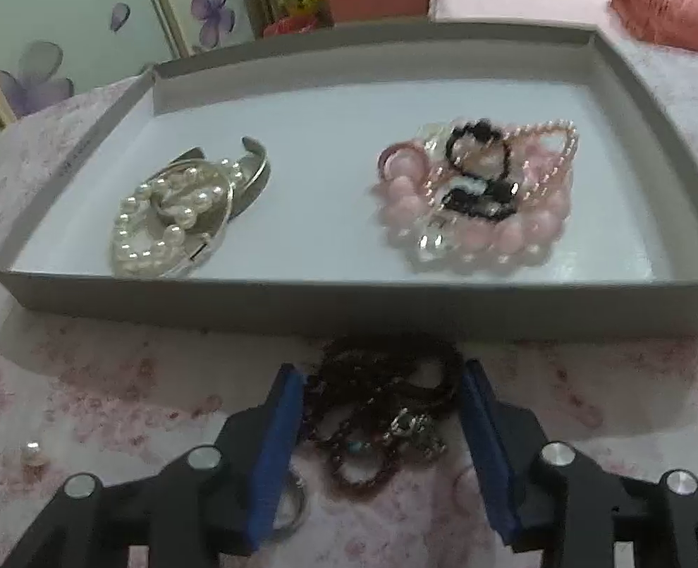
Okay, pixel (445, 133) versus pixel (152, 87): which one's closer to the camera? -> Pixel (445, 133).
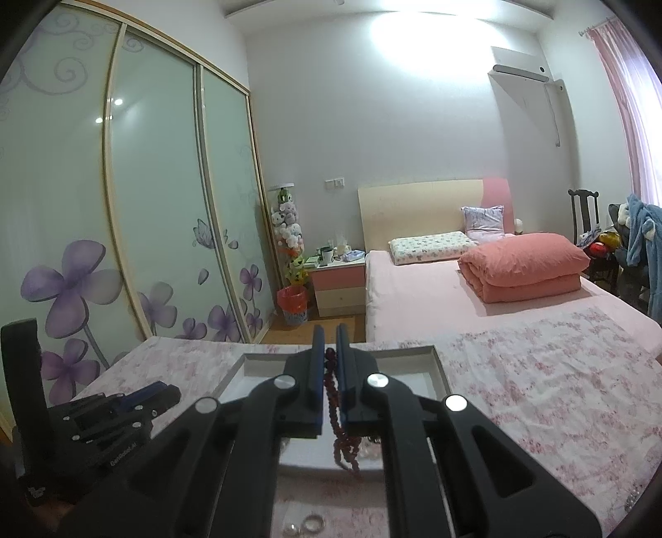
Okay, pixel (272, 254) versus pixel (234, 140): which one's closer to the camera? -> Pixel (234, 140).
